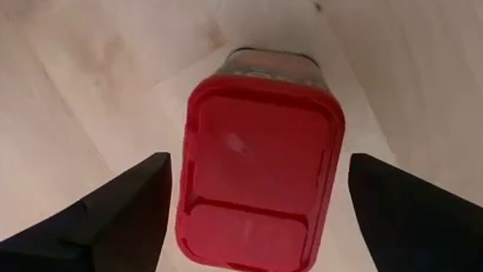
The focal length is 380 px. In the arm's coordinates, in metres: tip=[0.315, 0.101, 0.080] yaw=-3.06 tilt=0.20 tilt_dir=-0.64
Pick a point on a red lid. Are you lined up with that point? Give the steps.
Red lid: pixel (265, 128)
Spot straight below the gripper: (265, 165)
Error right in the picture ≈ -0.001 m
Error up in the picture ≈ 0.011 m
Picture right, in the arm's axes = (cos(yaw), sin(yaw)) = (cos(-3.06), sin(-3.06)) = (-0.997, -0.082)
Picture up, in the arm's axes = (-sin(yaw), cos(yaw)) = (0.082, -0.997)
Move = error right × picture right + error up × picture up = -0.001 × (-0.997, -0.082) + 0.011 × (0.082, -0.997) = (0.002, -0.011) m
Goal = tip + move = (0.315, 0.101) + (0.002, -0.011) = (0.317, 0.090) m
Length of the move = √(0.002² + (-0.011)²) = 0.011 m
Lined up (within 0.02 m)? 0.011 < 0.02, so yes
